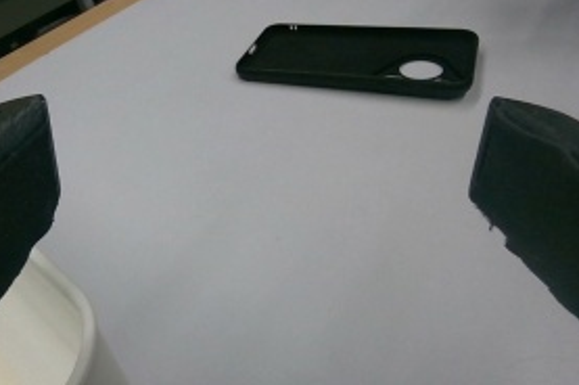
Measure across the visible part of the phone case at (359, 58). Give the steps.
Actual span ≈ 17.0 cm
Edge pixels: (248, 52), (475, 66)
Span in pixels = √((475 - 248)² + (66 - 52)²) = 227 px
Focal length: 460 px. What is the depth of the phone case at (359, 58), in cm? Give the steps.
Depth = focal length × actual span / span in pixels = 460 × 17.0 / 227 = 34.4 cm
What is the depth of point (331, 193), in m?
0.25
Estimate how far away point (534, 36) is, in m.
0.34
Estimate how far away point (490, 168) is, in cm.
8.4
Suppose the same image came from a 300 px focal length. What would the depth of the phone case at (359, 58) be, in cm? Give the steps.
Depth = focal length × actual span / span in pixels = 300 × 17.0 / 227 = 22.5 cm
